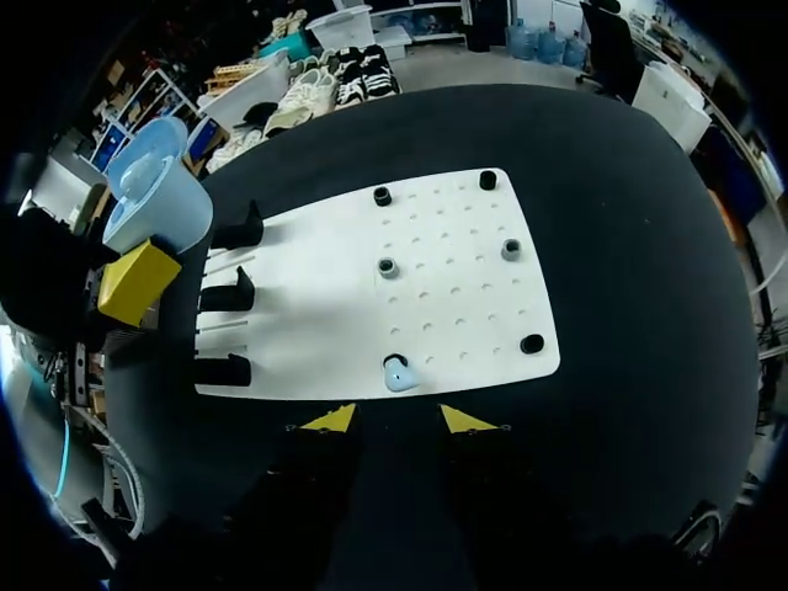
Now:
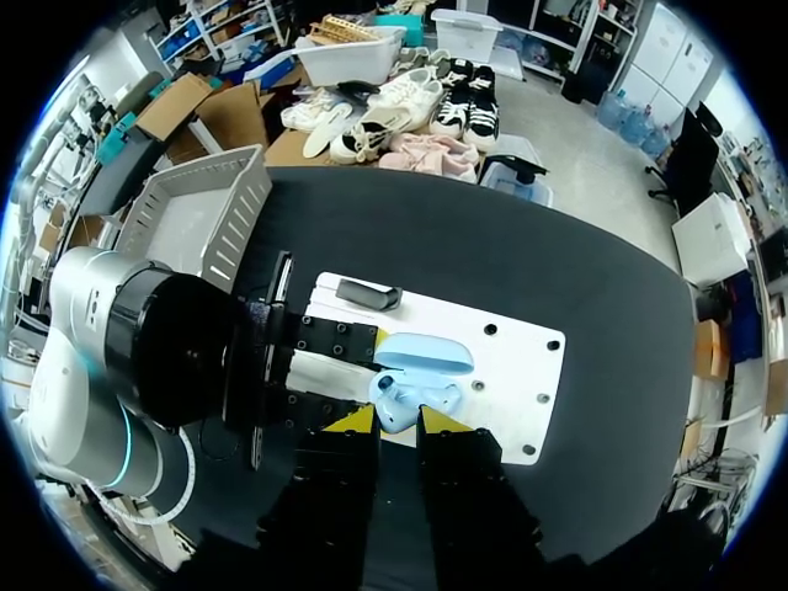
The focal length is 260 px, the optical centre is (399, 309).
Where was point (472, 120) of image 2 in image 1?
[368, 88]
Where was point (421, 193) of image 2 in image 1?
[295, 138]
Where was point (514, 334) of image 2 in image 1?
[427, 191]
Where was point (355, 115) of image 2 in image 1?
[265, 135]
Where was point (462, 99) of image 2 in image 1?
[354, 77]
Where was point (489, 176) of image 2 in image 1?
hidden
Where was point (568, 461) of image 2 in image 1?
[619, 348]
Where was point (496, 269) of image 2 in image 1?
[383, 149]
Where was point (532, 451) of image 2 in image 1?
[538, 346]
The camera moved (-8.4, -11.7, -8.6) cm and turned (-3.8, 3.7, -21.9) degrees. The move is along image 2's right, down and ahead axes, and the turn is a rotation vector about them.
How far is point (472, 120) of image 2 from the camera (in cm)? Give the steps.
In image 1: (368, 88)
Lens distortion: too large to triangulate
Estimated depth ≈ 59.2 cm
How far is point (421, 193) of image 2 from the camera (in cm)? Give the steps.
In image 1: (295, 138)
Lens distortion: too large to triangulate
Estimated depth ≈ 32.3 cm
